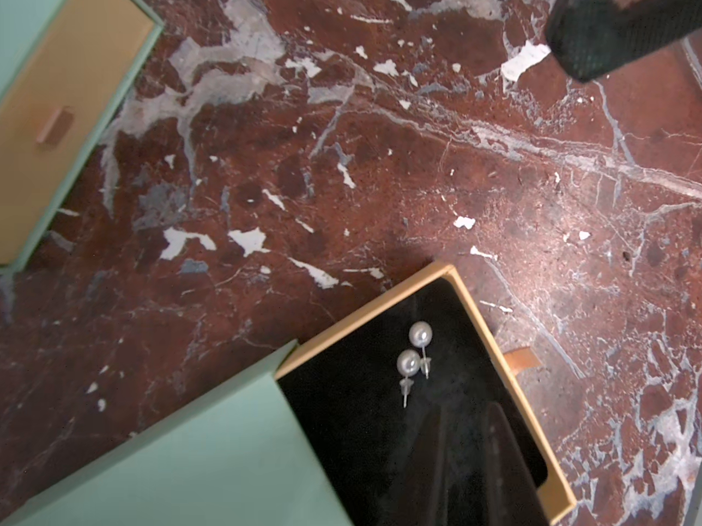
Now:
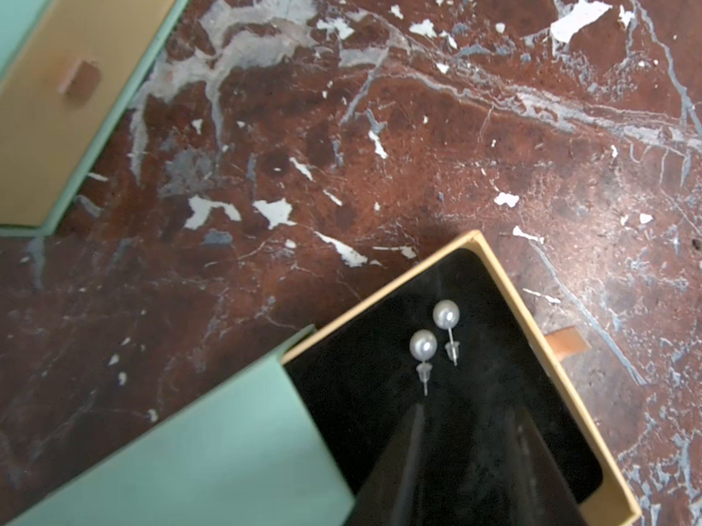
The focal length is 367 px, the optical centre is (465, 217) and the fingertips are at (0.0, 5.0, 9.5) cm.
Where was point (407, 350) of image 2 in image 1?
[391, 367]
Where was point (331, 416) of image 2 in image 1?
[316, 424]
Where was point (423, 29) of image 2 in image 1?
[386, 69]
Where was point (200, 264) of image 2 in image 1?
[177, 293]
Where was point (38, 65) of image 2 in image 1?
[16, 117]
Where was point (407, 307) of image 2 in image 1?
[384, 328]
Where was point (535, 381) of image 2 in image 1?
[494, 392]
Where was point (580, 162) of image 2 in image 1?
[528, 187]
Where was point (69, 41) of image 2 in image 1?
[47, 93]
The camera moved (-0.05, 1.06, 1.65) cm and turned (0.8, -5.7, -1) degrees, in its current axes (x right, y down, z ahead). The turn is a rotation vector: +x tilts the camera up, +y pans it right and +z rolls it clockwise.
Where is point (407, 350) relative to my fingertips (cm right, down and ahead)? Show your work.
Same point in image 1: (391, 367)
Lens distortion: small, but non-square pixels can throw off triangulation
Estimated depth ~ 10.8 cm
Right of the camera ~ -1.7 cm
Down from the camera ~ 3.7 cm
From the fingertips = (right, down, depth) - fingertips = (-1.7, 3.7, 10.8) - (0.0, 5.0, 9.5) = (-1.7, -1.3, 1.3) cm
Between the fingers? no
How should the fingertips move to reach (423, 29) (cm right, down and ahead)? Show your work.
Same point in image 1: (386, 69)
Lens distortion: small
Without the rotation = (386, 69) rotated by (-0.8, 5.7, 1) degrees = (426, 76)
Disparity in y = 76 - 29 = 47 px
Pixels from centre = 76 - 217 = -141 px
Depth = (focal length * move down - pixels from centre * move ahead) / disparity = (367 * 1.06 - (-141) * 1.65) / 47 = (389.02 - (-232.65)) / 47 = 621.67 / 47 = 13.2 cm
Right of the camera ~ -1.5 cm
Down from the camera ~ -6.3 cm
From the fingertips = (right, down, depth) - fingertips = (-1.5, -6.3, 13.2) - (0.0, 5.0, 9.5) = (-1.5, -11.3, 3.7) cm
Between the fingers? no
